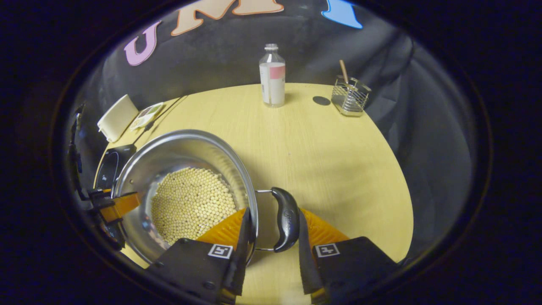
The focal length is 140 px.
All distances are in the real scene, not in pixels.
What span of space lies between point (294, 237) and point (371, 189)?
0.19 metres

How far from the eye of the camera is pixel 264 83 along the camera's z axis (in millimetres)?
288

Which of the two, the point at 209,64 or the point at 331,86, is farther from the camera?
the point at 331,86

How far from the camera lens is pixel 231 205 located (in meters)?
0.18

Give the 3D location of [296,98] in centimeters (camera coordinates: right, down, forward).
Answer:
(7.5, -19.8, 37.5)

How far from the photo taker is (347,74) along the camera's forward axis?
1.259 feet

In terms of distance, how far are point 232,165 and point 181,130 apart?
0.367ft

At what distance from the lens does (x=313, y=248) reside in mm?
64

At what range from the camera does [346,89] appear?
0.30 meters

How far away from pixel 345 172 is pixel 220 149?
0.21 m

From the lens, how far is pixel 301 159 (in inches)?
9.61

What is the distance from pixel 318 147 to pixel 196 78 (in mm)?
500

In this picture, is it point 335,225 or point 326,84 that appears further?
point 326,84

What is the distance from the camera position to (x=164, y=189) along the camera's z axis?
0.19m

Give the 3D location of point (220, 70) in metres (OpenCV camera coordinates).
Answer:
(-0.184, -0.345, 0.368)

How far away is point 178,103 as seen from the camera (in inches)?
15.76

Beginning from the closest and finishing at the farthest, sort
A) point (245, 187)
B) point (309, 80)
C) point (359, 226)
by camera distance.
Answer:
point (245, 187) → point (359, 226) → point (309, 80)

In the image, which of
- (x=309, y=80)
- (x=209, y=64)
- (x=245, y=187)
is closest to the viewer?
(x=245, y=187)

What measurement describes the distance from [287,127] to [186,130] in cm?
20.5

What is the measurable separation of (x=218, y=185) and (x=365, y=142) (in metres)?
0.33

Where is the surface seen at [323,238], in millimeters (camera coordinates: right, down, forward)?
(39, 70, 79)

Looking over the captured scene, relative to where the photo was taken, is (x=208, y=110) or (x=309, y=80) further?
(x=309, y=80)

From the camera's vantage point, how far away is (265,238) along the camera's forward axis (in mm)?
161
